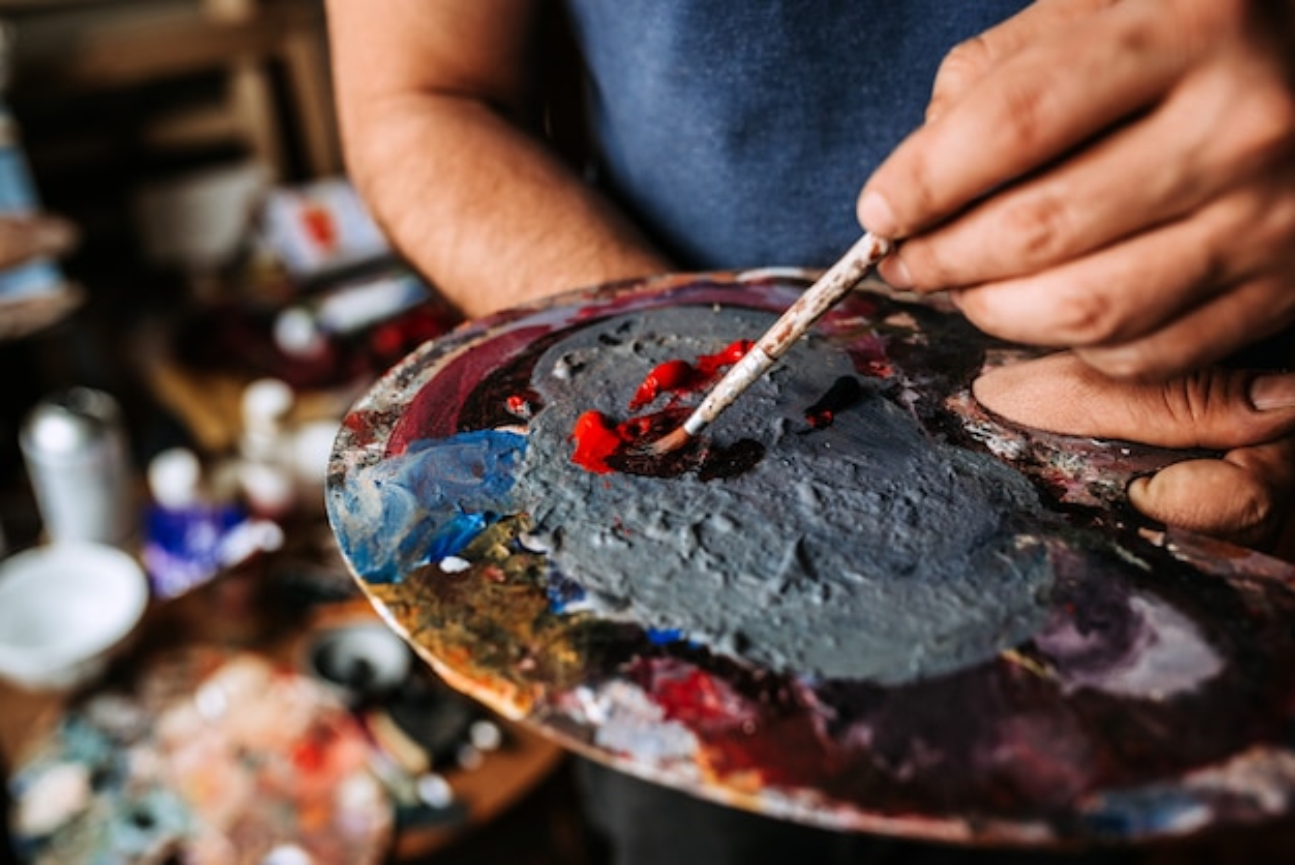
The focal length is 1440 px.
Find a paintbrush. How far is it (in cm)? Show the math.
Location: (778, 338)
Edge pixels: (650, 454), (884, 239)
Apparent size = √((884 - 650)² + (454 - 239)²) = 318 px
Physical size ≈ 9.1 cm
Distance from the camera = focal length × physical size / apparent size = 1440 × 9.1 / 318 = 41.2 cm
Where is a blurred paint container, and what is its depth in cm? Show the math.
Location: (79, 466)
Edge pixels: (65, 392), (96, 541)
Apparent size = √((96 - 65)² + (541 - 392)²) = 152 px
Physical size ≈ 9.2 cm
Distance from the camera = focal length × physical size / apparent size = 1440 × 9.2 / 152 = 87.2 cm
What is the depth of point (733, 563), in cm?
38.4
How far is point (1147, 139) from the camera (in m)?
0.346
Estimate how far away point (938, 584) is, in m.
0.379
